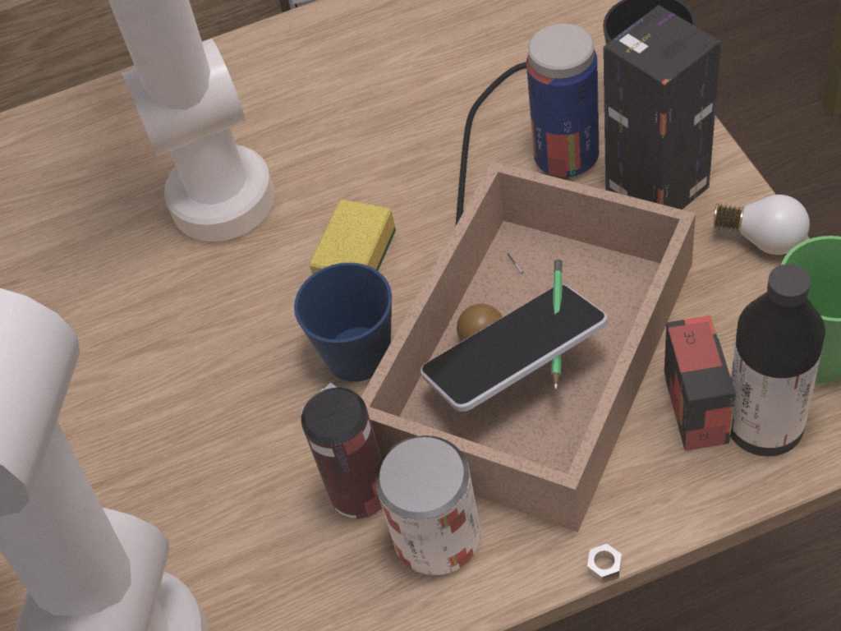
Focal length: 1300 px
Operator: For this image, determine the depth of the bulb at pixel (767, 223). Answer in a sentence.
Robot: Along the camera's viewing axis, the bulb at pixel (767, 223) is 46.9 inches out.
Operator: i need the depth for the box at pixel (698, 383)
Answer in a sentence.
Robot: The box at pixel (698, 383) lies at roughly 41.8 inches from the camera.
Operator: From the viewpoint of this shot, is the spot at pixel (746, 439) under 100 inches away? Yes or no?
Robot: yes
